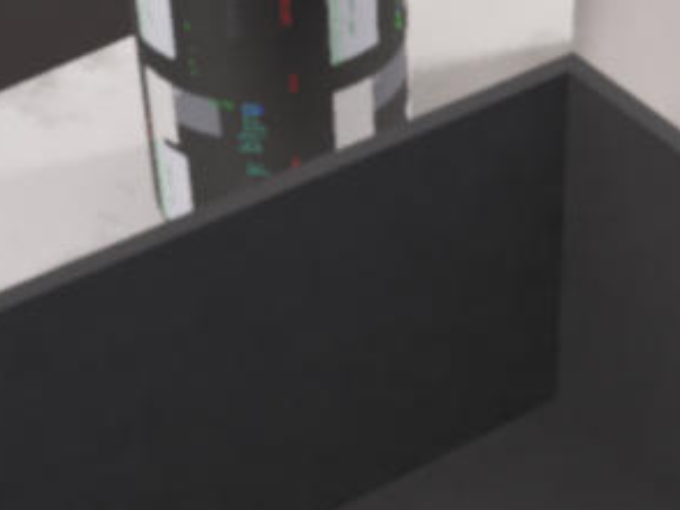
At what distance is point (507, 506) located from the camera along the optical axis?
1.889 feet

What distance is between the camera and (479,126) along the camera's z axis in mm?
527

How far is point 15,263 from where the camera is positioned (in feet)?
2.213

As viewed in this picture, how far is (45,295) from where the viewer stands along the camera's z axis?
0.475m
